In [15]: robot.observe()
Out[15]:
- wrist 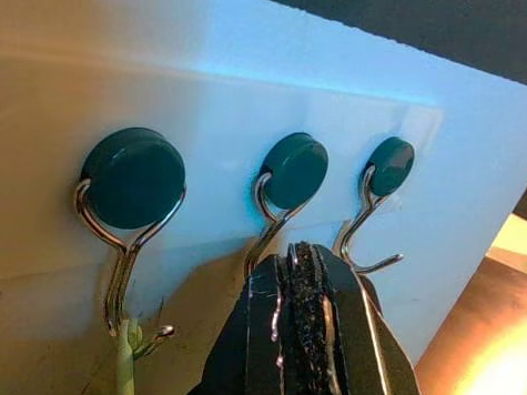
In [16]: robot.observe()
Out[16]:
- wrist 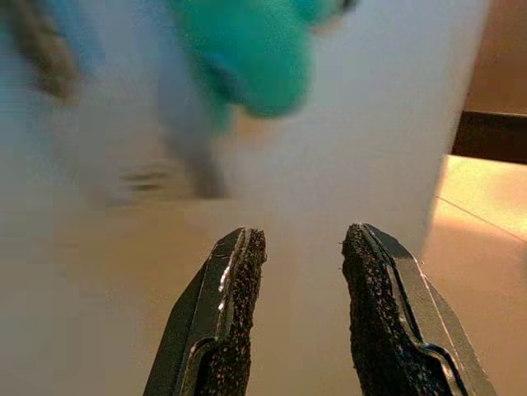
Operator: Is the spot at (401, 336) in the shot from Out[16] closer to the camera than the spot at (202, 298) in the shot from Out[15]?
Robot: yes
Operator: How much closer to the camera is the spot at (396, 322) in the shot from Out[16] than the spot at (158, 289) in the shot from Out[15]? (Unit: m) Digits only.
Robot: 0.027
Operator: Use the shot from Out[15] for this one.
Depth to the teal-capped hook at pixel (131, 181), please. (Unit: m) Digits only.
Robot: 0.075
